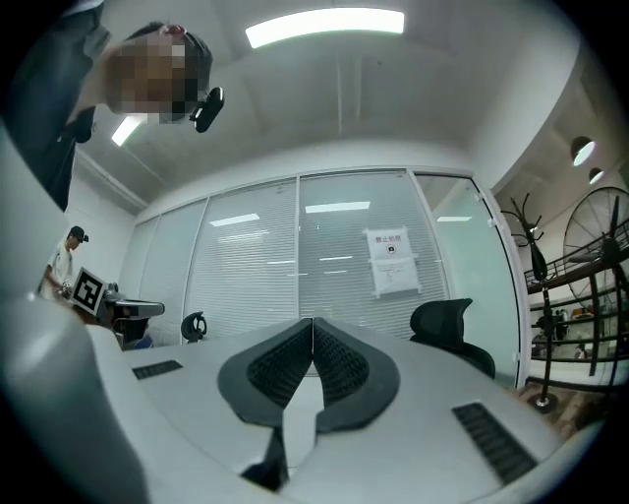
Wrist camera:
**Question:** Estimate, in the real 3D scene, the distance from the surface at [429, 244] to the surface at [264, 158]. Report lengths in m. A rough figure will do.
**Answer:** 1.87 m.

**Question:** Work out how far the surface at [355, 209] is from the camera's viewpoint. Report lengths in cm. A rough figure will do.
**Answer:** 114 cm.

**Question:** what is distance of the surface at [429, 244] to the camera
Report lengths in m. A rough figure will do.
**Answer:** 0.95 m.

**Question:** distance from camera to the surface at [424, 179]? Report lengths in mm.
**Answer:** 1200 mm.

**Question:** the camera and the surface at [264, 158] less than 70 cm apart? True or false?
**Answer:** False.

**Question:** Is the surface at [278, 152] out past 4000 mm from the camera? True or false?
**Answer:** False.

